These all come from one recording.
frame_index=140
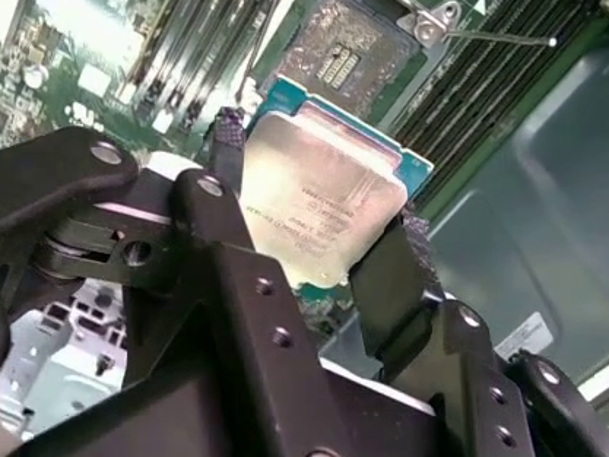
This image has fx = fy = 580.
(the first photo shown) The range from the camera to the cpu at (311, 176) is fourteen centimetres.
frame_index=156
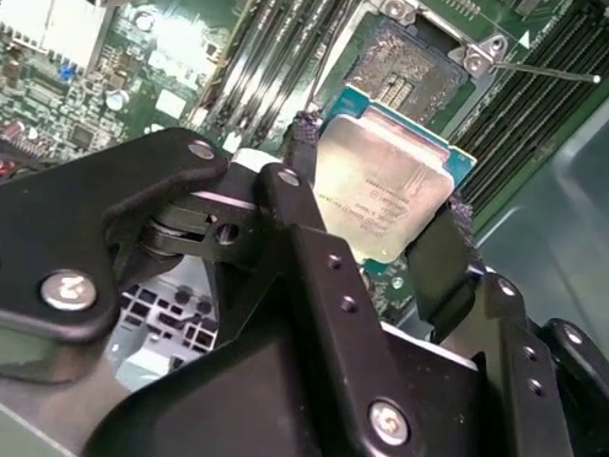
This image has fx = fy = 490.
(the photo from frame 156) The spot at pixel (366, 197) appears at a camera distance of fifteen centimetres.
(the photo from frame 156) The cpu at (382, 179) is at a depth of fourteen centimetres.
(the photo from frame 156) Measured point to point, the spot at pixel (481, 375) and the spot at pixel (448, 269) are five centimetres apart.
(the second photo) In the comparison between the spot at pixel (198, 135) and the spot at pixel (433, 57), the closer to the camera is the spot at pixel (198, 135).
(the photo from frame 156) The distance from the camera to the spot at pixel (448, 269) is thirteen centimetres.
